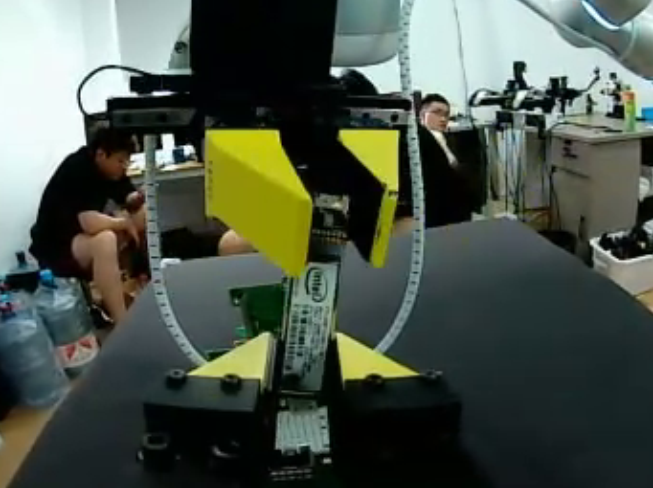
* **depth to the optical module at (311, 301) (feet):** 0.4
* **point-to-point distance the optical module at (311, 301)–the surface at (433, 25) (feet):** 10.0
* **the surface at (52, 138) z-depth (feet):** 7.4
